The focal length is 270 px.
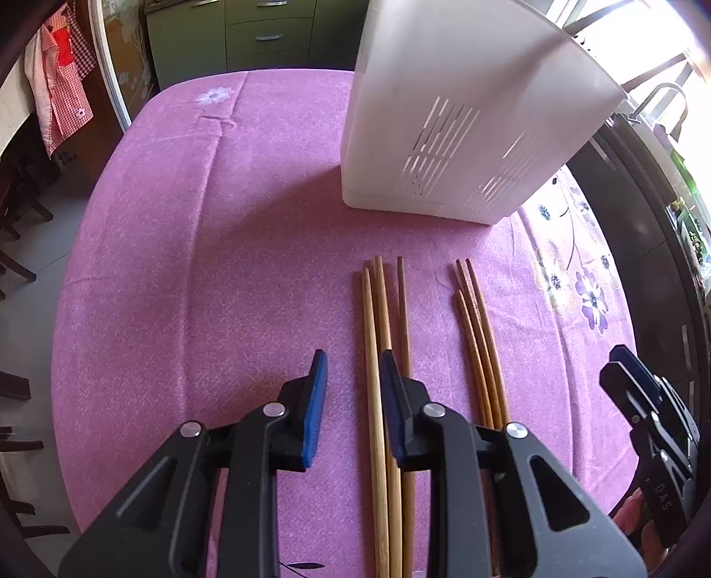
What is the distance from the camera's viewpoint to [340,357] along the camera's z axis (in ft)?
0.47

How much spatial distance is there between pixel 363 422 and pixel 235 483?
0.10 m

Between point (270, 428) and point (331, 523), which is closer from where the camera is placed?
point (270, 428)

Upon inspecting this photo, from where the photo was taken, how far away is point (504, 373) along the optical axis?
15.8 cm

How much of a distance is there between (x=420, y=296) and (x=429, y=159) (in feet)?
0.27

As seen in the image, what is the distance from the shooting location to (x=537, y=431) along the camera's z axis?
14.6 centimetres

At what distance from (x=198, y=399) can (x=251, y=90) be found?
11.68 inches

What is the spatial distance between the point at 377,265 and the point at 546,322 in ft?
0.49

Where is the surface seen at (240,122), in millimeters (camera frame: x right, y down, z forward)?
(-101, -154, 199)

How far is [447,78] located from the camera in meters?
0.08

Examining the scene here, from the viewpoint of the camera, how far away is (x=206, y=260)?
0.489ft

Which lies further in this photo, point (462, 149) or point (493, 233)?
point (493, 233)

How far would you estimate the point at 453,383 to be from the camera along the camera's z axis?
15.0 cm

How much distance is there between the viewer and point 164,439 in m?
0.11

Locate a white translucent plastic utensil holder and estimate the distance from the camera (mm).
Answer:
(445,134), 116 mm

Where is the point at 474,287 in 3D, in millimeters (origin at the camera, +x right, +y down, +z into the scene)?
(83, -3, 173)

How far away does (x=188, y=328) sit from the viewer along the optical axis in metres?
0.13

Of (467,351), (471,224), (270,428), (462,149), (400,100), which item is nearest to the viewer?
(270,428)
